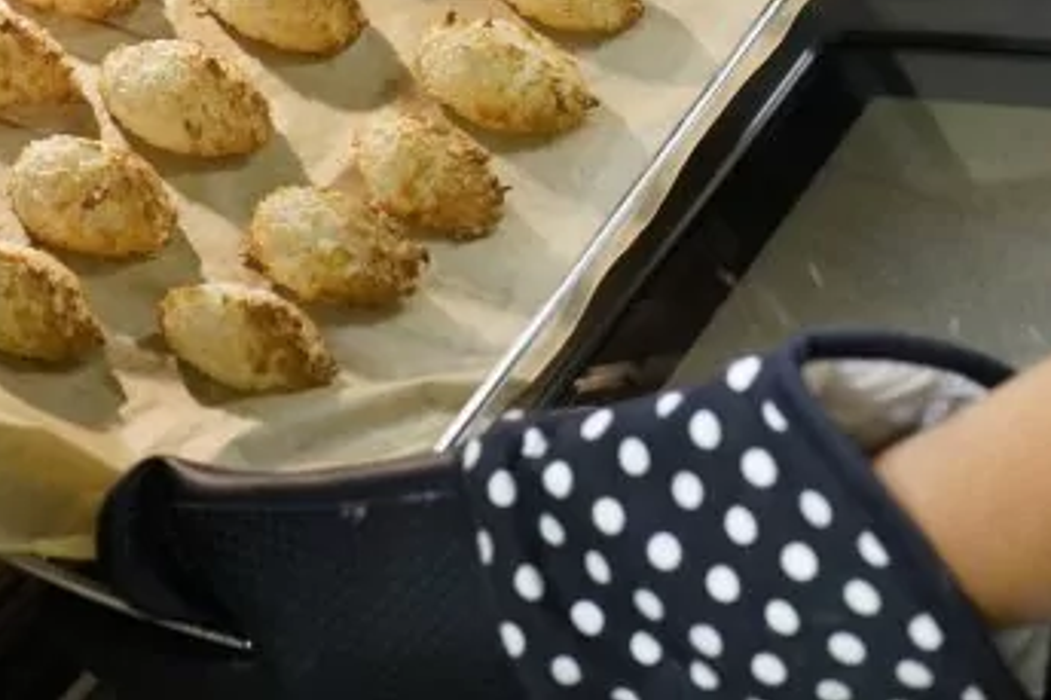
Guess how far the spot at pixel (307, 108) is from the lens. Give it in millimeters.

1214 mm.

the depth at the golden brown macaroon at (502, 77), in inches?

46.9 in.

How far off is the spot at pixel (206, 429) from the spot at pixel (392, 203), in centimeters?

10.2 cm.

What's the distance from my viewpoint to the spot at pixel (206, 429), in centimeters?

111.0 cm.

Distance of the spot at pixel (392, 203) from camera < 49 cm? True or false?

False.

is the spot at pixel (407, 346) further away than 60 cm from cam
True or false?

True.

